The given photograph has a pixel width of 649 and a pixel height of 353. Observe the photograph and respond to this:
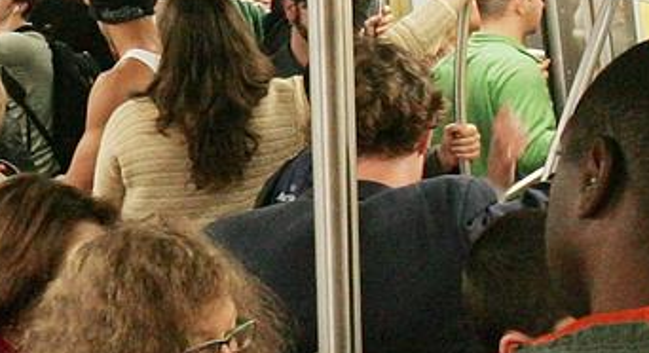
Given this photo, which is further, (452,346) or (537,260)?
(452,346)

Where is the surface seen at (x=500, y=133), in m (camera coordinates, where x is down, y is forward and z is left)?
(-0.12, 5.12, -0.50)

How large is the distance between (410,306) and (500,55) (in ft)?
8.57

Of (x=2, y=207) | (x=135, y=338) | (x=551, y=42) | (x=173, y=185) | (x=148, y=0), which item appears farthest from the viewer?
(x=551, y=42)

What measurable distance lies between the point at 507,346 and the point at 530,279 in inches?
4.3

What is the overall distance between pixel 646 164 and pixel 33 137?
210 inches

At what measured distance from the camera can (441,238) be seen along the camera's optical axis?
3.07 m

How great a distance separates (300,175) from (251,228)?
722 millimetres

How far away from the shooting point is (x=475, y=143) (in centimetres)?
483

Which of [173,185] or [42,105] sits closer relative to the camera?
[173,185]

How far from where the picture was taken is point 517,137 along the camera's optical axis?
509cm

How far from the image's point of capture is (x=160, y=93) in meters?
4.36

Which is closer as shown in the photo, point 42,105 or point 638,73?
point 638,73

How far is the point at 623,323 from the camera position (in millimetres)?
1524

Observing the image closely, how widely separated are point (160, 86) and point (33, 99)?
96.9 inches

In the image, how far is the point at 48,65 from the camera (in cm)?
683

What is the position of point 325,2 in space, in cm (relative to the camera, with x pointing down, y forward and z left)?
(-19, 195, 0)

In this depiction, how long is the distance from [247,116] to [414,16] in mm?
547

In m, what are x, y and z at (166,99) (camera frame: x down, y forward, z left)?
(-0.19, 4.34, 0.38)

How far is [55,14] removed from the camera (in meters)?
8.20

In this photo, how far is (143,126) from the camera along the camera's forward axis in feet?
14.4

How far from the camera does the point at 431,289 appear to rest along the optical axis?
3.04 m

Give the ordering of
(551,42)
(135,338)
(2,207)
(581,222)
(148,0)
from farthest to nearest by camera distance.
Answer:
(551,42) > (148,0) > (2,207) > (135,338) > (581,222)
